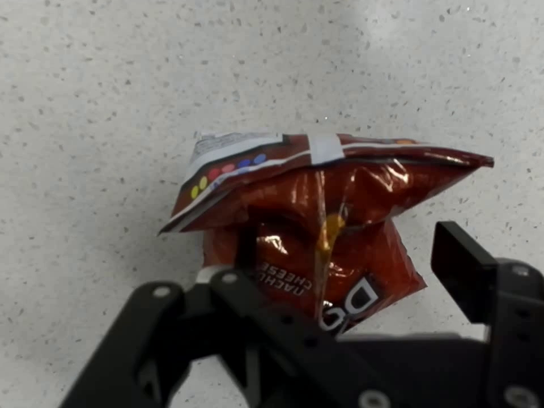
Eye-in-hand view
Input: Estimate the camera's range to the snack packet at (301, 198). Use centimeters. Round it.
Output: 15 cm
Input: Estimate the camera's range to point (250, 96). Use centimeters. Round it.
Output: 21 cm
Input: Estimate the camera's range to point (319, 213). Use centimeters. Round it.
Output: 15 cm
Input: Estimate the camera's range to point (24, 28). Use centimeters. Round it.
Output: 19 cm
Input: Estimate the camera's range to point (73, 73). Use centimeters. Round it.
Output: 20 cm
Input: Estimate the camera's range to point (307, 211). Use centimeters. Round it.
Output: 15 cm
